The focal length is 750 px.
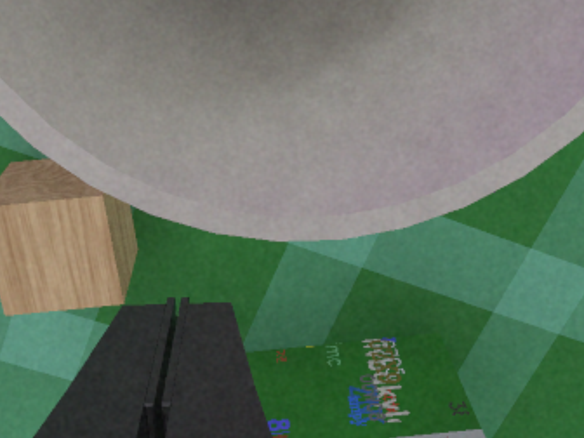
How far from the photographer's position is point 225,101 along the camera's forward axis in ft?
0.343

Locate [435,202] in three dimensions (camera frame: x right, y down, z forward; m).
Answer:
(0.016, -0.002, 0.083)

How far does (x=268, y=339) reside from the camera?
19.2 centimetres

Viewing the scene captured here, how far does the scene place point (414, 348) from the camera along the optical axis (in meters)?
0.189

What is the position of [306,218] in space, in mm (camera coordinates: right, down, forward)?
(2, 0, 83)

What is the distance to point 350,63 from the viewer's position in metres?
0.116

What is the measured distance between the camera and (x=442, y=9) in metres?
0.113

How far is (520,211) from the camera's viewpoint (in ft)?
0.595

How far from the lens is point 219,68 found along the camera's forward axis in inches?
4.47

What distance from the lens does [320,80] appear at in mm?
113
